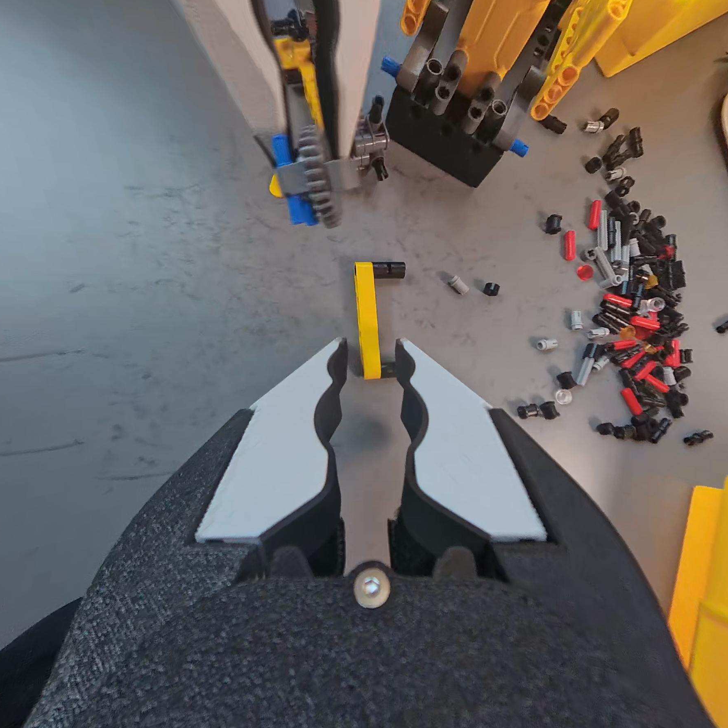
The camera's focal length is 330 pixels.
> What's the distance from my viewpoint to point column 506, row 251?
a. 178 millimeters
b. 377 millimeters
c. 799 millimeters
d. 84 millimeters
a
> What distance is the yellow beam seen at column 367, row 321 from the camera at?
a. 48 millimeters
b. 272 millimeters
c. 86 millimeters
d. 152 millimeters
d
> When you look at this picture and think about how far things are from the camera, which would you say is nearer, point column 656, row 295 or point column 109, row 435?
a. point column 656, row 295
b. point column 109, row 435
b
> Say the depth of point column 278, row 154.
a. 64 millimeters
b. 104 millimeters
b
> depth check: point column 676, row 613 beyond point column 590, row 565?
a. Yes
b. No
a
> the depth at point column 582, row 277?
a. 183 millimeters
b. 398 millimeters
a
